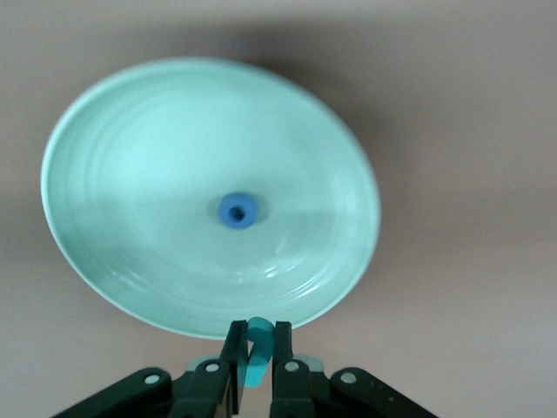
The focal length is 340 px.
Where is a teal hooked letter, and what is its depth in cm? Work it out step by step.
Location: (256, 348)
Endpoints: (248, 386), (265, 319)
Apparent span = √((265 - 248)² + (386 - 319)²) = 69 px
Physical span ≈ 3.3 cm
Depth = focal length · physical span / apparent span = 340 · 3.3 / 69 = 16.3 cm
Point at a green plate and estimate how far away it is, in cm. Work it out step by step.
Location: (112, 131)
Endpoints: (48, 223), (372, 171)
Apparent span = √((372 - 48)² + (223 - 171)²) = 328 px
Physical span ≈ 19.5 cm
Depth = focal length · physical span / apparent span = 340 · 19.5 / 328 = 20.2 cm
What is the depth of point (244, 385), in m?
0.148
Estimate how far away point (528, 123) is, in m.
0.197
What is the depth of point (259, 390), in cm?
34.0
